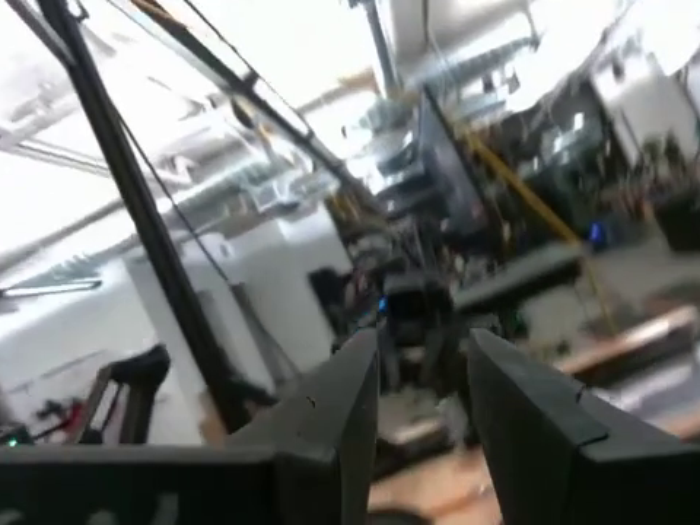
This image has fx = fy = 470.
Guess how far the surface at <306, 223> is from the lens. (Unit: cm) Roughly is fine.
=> It's 506 centimeters away.
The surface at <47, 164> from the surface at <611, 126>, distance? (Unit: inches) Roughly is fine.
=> About 202 inches apart.
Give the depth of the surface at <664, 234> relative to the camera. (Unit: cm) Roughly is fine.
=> It's about 461 centimeters away.
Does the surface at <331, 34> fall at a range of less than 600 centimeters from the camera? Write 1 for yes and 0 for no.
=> 1
